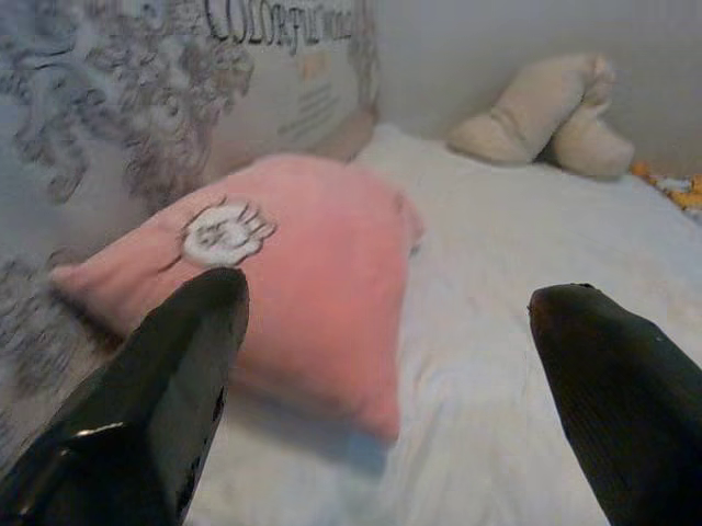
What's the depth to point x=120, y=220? 39.6 cm
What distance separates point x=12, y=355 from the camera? 29.3 cm
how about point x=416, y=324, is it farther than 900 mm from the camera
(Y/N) N
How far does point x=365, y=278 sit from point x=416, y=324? 13.5 cm
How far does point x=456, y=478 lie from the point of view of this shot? 35.8 cm
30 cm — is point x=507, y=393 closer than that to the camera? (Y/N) N
